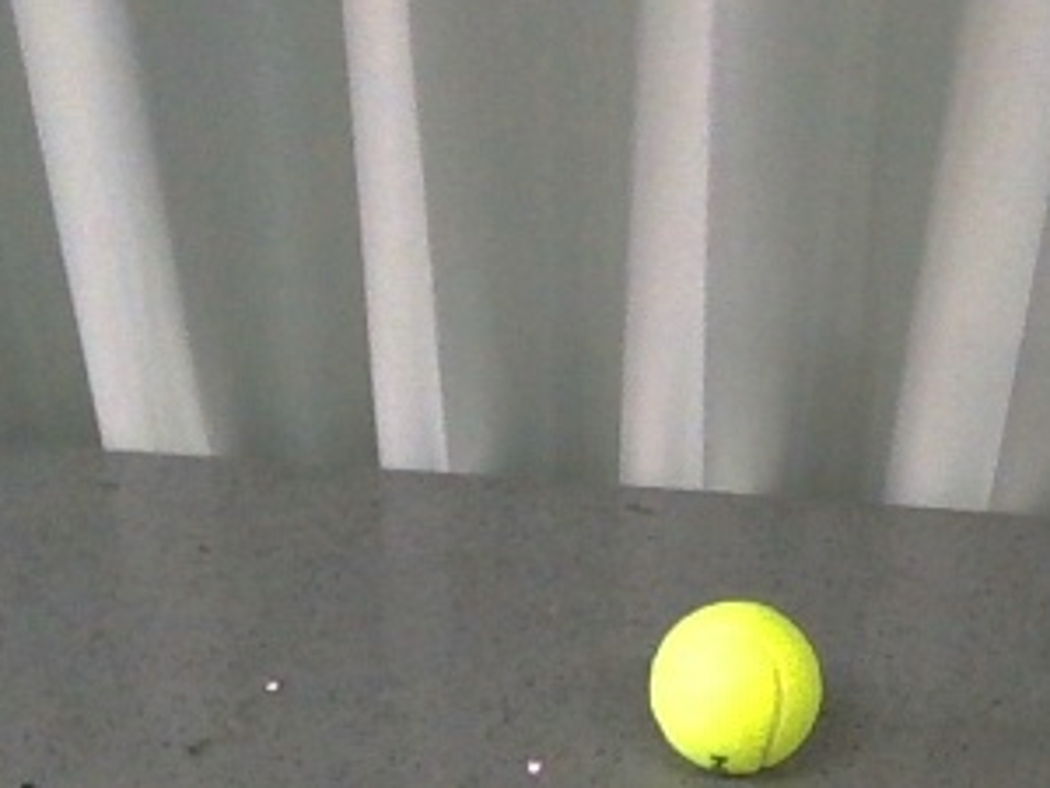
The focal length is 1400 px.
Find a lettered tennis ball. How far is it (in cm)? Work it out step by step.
Location: (736, 688)
Opposite edges: (736, 600), (736, 772)
Span in the image = 772 - 600 = 172 px
Real span ≈ 6.6 cm
Distance = focal length × real span / span in the image = 1400 × 6.6 / 172 = 53.7 cm
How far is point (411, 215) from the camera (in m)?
0.69
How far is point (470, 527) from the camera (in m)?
0.73
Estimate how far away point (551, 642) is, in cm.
63.7
